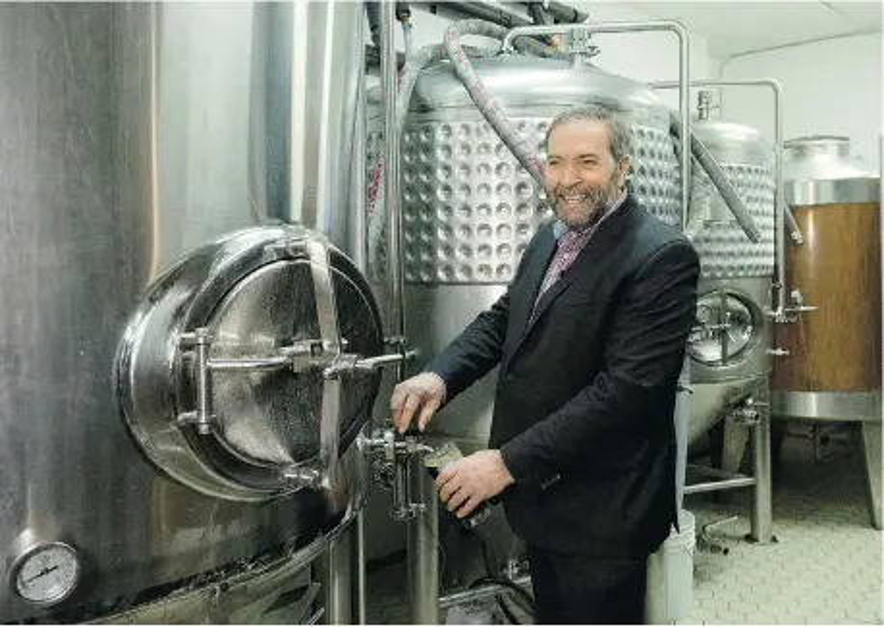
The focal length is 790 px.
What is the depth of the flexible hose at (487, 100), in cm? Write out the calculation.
Edges: (497, 24), (541, 186)
Real size ≈ 34.4 cm
Apparent size = √((541 − 497)² + (186 − 24)²) = 168 px
Distance from the camera = focal length × real size / apparent size = 790 × 34.4 / 168 = 161.8 cm
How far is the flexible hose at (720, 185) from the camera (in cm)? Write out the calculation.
Edges: (669, 115), (760, 237)
Real size ≈ 40.3 cm
Apparent size = √((760 − 669)² + (237 − 115)²) = 152 px
Distance from the camera = focal length × real size / apparent size = 790 × 40.3 / 152 = 209.5 cm
